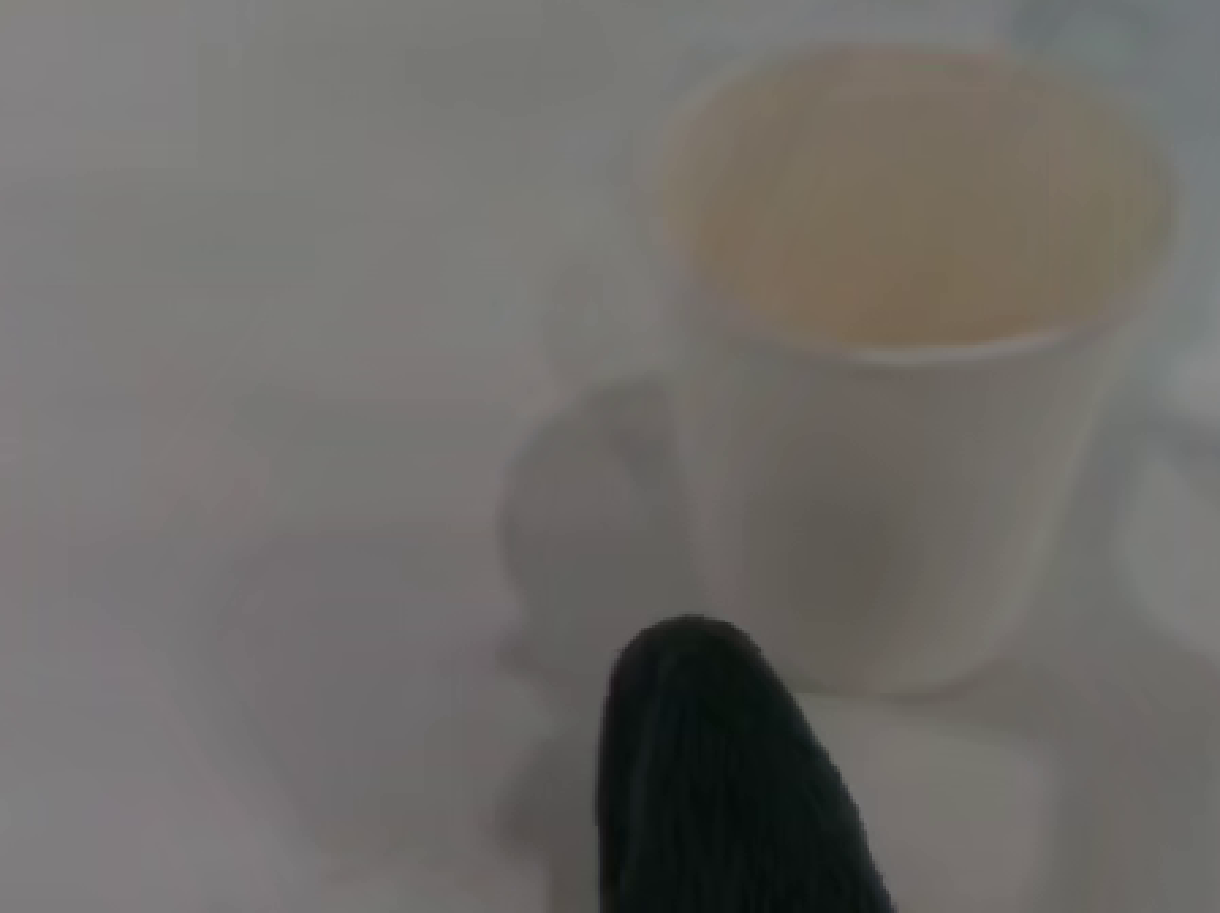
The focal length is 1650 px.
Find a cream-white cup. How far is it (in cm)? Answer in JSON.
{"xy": [917, 357], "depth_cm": 19.8}
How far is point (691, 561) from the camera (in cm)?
27.7
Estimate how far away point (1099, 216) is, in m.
0.235
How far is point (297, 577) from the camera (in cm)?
27.8
